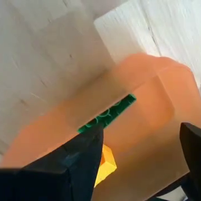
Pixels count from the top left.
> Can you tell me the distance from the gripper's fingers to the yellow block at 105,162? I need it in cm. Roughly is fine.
11 centimeters
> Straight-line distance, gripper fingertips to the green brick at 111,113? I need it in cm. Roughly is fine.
6 centimeters
